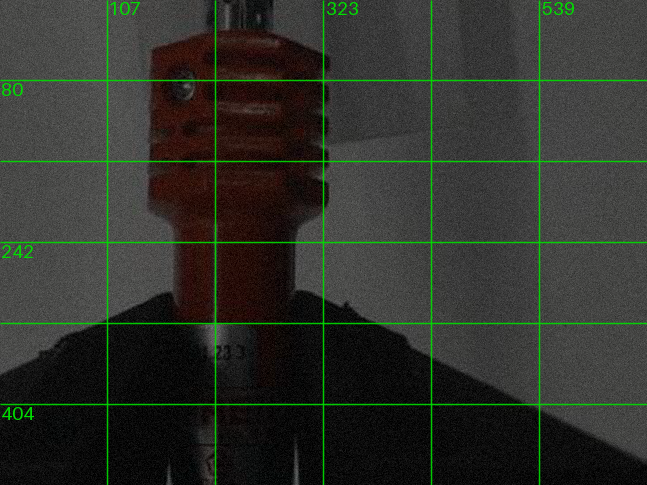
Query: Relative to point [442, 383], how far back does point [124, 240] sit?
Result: 4.3 in.
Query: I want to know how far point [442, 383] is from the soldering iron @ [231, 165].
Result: 2.0 in.
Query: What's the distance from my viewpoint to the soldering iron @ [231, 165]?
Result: 5.7 in.
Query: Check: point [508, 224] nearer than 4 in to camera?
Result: No.
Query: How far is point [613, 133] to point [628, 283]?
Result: 1.1 in.
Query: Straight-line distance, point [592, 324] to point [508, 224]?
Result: 1.0 in.
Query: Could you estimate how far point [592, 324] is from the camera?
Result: 8.9 in.
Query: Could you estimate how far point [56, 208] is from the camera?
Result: 8.3 in.
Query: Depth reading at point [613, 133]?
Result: 8.7 in.
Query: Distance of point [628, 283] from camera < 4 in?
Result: No.
